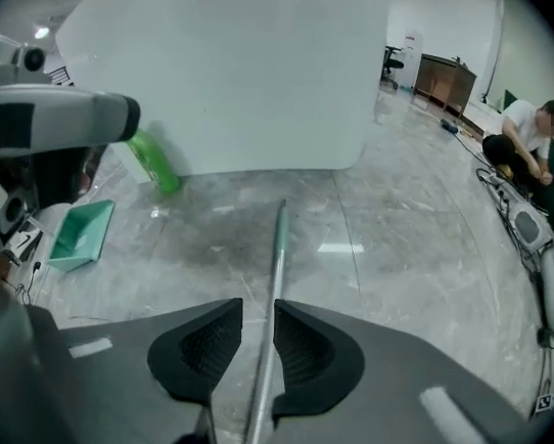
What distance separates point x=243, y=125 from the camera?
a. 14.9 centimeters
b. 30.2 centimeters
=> b. 30.2 centimeters
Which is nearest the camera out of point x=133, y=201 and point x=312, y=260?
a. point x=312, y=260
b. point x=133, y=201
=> a. point x=312, y=260
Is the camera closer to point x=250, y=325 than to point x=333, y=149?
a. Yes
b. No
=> a. Yes
